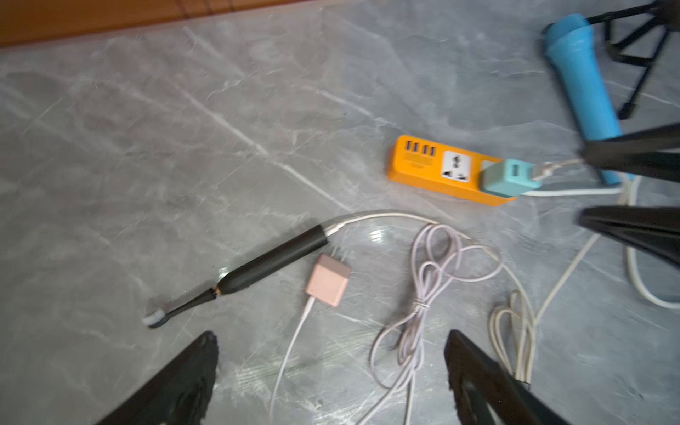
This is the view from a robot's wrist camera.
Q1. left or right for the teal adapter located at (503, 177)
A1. Right, that's it.

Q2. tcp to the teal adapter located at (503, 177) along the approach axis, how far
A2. About 178 millimetres, forward only.

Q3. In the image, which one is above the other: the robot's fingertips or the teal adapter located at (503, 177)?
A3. In the image, the teal adapter located at (503, 177) is above the robot's fingertips.

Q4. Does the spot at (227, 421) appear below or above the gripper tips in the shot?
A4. In the shot, the spot at (227, 421) is below the gripper tips.

